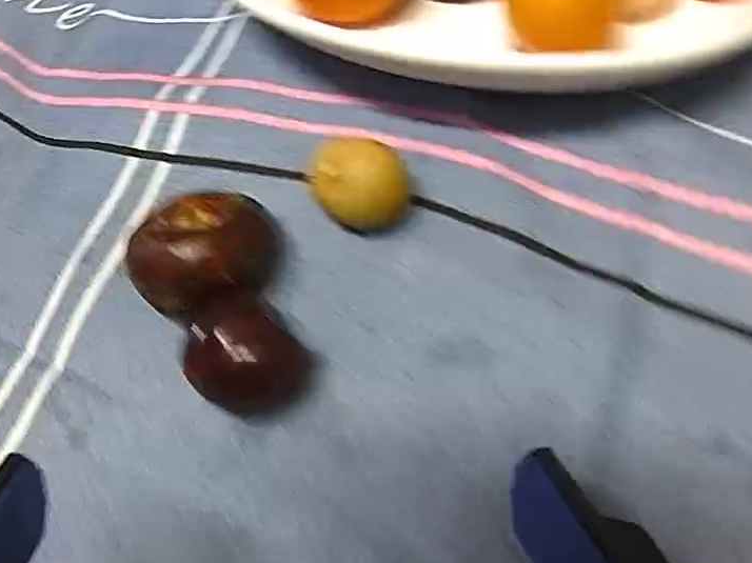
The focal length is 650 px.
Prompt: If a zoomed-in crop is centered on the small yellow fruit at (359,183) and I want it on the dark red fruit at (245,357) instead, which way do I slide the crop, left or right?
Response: Left.

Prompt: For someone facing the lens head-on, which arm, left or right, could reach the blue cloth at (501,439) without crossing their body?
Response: Left.

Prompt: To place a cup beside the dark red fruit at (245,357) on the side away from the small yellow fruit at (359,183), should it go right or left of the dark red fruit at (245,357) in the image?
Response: Left.

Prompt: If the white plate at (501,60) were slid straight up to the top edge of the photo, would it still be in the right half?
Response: Yes.

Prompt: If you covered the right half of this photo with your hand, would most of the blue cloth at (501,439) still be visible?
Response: No.

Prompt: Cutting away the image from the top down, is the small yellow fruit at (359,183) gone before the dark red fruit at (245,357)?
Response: Yes.

